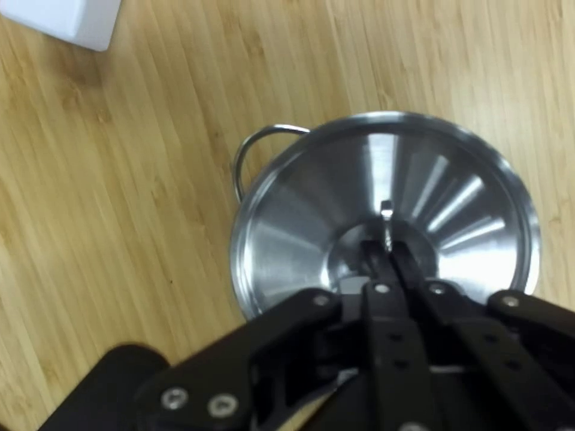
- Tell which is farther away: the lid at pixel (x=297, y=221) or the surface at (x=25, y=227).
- The surface at (x=25, y=227) is further away.
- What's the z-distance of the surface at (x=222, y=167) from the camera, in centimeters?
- Around 24.8 centimeters.
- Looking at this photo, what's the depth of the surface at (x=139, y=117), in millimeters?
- 246 millimeters from the camera.
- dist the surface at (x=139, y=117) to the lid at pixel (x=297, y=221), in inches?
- They're about 4.8 inches apart.
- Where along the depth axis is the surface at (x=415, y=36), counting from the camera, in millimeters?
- About 223 millimeters.
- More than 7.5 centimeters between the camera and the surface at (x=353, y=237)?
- yes
